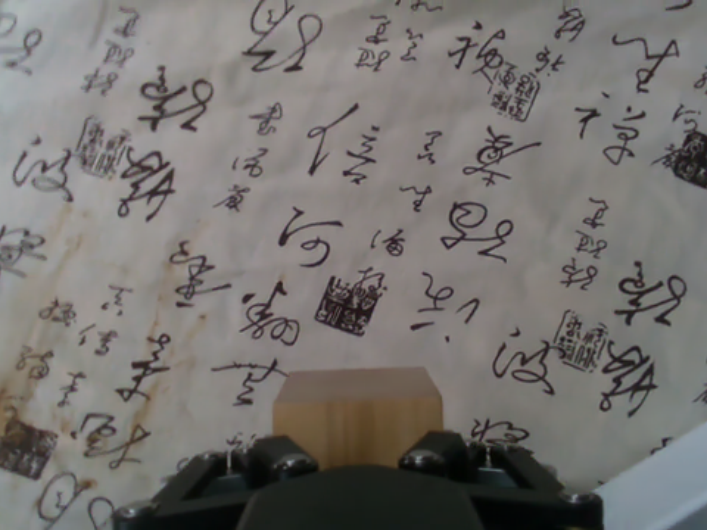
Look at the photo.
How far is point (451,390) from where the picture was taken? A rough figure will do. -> 0.39 m
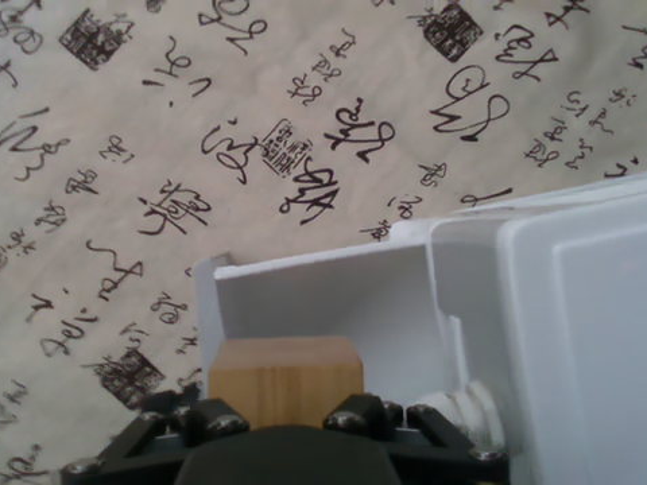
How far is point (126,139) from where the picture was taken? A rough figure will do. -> 0.38 m
